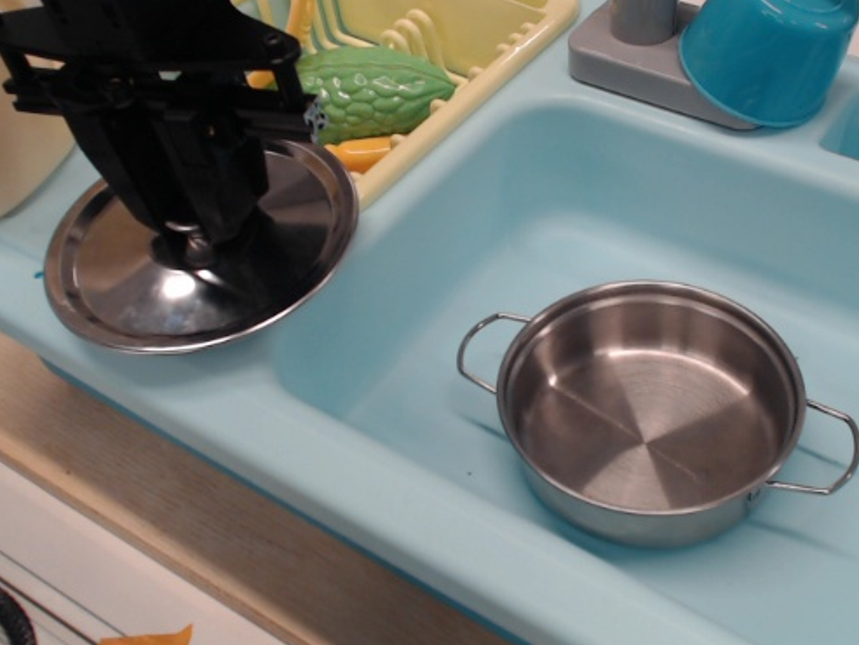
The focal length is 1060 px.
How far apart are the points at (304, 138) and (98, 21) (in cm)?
6.0
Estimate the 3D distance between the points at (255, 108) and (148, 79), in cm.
4.1
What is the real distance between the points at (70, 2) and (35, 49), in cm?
2.9
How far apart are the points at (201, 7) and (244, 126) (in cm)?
3.5
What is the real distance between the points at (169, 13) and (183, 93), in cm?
2.5
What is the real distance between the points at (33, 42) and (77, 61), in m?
0.017
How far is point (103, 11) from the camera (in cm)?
27.3
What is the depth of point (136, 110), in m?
0.307
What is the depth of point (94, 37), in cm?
28.1
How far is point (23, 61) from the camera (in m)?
0.312
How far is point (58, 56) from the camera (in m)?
0.292
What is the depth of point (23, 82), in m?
0.315
